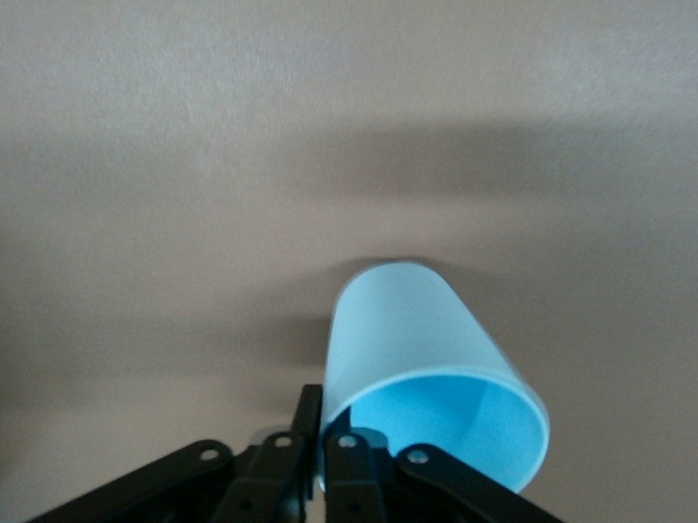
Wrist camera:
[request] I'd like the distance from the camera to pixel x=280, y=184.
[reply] 7.6 inches
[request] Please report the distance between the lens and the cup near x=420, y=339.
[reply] 5.4 inches
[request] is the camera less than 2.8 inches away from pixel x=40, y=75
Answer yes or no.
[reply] No
